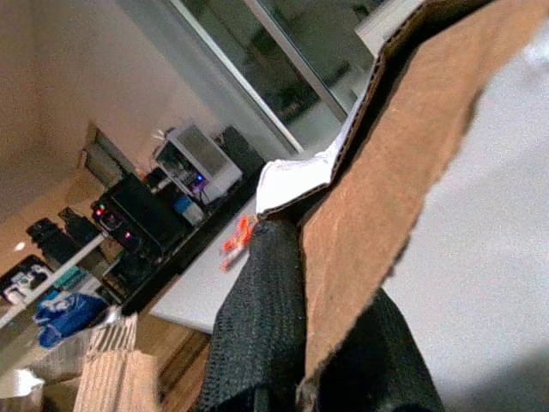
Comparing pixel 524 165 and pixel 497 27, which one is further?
pixel 524 165

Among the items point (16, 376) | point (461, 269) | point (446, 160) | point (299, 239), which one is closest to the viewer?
point (446, 160)

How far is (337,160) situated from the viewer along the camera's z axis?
0.076 meters

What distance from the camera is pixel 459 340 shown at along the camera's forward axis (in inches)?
8.15

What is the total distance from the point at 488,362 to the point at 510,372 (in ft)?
0.039

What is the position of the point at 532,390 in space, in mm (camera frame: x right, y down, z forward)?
(121, 88, 163)

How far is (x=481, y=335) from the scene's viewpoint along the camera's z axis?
20.0cm

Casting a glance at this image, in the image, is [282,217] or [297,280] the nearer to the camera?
[297,280]

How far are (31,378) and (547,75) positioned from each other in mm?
541

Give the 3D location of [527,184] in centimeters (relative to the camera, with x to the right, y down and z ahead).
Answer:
(19.7, -1.4, 26.9)

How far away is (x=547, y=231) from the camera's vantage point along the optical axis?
0.729 feet

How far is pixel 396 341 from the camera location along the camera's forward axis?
0.214ft

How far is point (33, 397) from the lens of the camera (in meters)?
0.183

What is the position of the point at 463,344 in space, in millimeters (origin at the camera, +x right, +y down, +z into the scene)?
(111, 84, 203)

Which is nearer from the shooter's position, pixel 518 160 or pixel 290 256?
pixel 290 256

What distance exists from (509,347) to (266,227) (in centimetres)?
17.6

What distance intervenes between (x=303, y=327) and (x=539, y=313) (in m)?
0.190

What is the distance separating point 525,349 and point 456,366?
36mm

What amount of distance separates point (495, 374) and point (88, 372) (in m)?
0.218

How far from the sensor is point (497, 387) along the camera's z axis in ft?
0.570

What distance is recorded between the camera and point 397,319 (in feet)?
0.229

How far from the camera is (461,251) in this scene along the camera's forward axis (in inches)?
10.34

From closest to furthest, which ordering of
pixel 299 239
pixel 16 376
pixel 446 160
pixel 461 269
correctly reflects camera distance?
pixel 446 160, pixel 299 239, pixel 16 376, pixel 461 269
